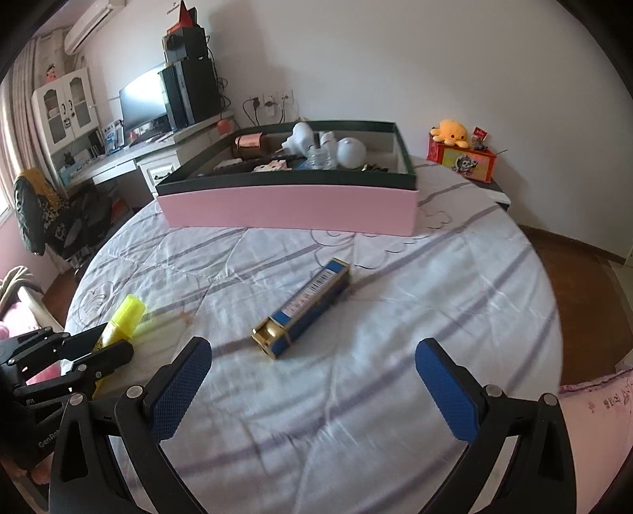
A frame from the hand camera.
how far is it the spot at pixel x=294, y=287 to the white bulb at x=351, y=152
[A] 10.9cm [B] 5.9cm [C] 20.1cm [D] 3.2cm
[C]
how far is it the spot at pixel x=159, y=290 to the spot at pixel x=408, y=214
[A] 11.0cm [B] 5.4cm [C] 22.5cm
[C]
how far is it the spot at pixel x=303, y=354 to the spot at pixel x=323, y=395
[A] 5.6cm [B] 2.9cm
[B]
how far is it the spot at pixel x=417, y=249 to the spot at pixel x=288, y=423
[A] 16.1cm [B] 8.5cm
[A]
